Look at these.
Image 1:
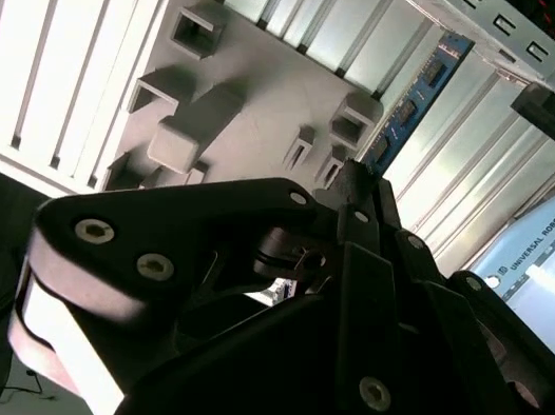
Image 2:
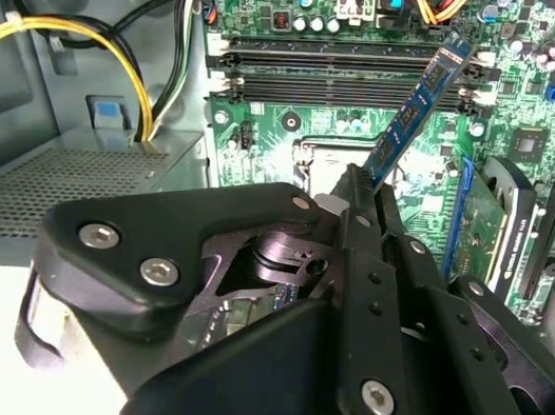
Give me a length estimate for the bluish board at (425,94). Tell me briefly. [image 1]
Probably 5.7 cm.
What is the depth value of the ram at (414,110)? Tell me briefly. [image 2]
Roughly 16.2 cm.
